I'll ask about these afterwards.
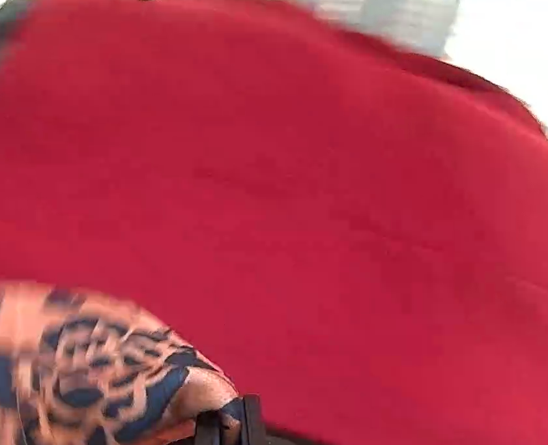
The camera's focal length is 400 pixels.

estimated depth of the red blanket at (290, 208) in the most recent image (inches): 17.9
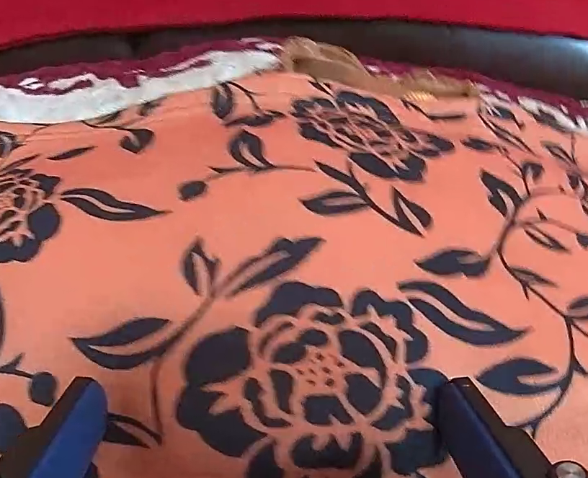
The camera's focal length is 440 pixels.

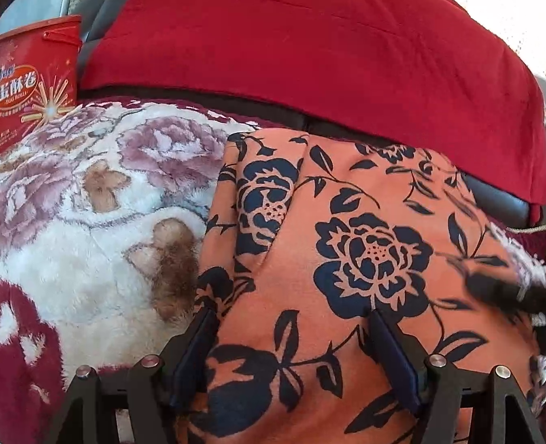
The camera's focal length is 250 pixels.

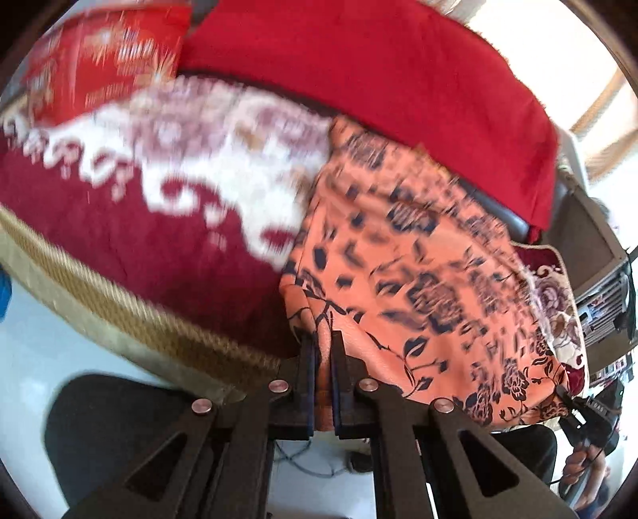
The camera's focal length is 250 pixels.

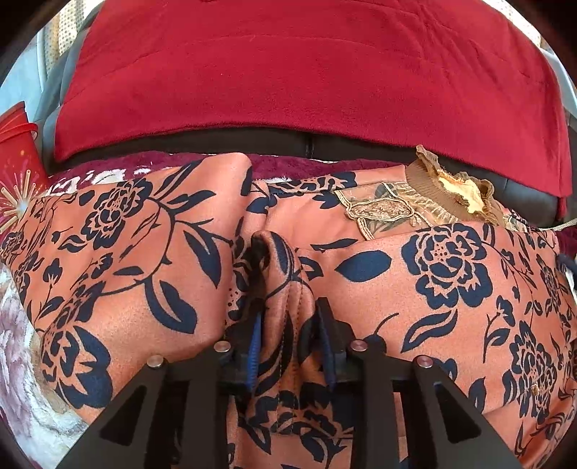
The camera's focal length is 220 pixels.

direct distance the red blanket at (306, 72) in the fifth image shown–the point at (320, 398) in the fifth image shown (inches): 12.0
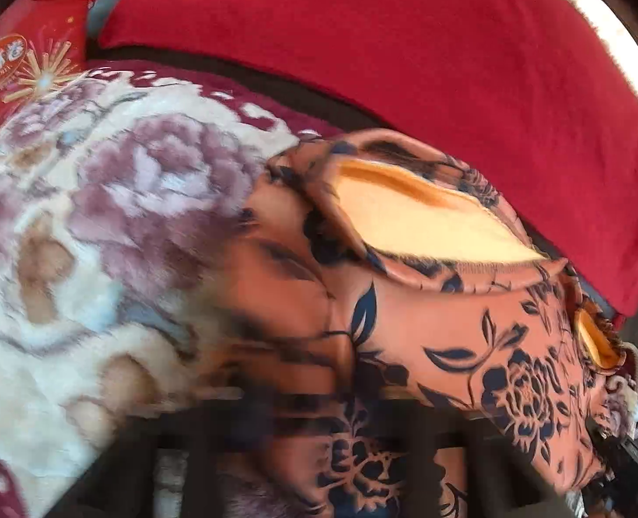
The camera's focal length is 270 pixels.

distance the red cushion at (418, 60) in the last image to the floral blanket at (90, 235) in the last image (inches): 13.7
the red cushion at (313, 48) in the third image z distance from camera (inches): 14.6
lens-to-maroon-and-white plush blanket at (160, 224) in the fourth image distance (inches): 6.2
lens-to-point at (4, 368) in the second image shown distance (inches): 4.5
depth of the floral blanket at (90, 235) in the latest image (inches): 4.0
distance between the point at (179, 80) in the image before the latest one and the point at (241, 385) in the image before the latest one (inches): 13.2
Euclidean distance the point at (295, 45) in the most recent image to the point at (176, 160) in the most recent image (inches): 8.5
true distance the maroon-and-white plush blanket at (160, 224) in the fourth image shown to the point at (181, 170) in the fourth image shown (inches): 2.5
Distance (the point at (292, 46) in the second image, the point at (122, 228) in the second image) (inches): 5.9
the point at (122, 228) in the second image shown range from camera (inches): 5.9
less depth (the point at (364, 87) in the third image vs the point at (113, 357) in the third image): point at (113, 357) in the third image
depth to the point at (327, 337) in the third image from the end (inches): 4.3
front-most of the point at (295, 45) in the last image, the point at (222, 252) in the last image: point at (222, 252) in the last image
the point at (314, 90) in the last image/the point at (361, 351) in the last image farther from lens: point at (314, 90) in the last image
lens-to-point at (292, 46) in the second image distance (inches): 9.3
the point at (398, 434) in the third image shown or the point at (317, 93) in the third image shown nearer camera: point at (398, 434) in the third image shown
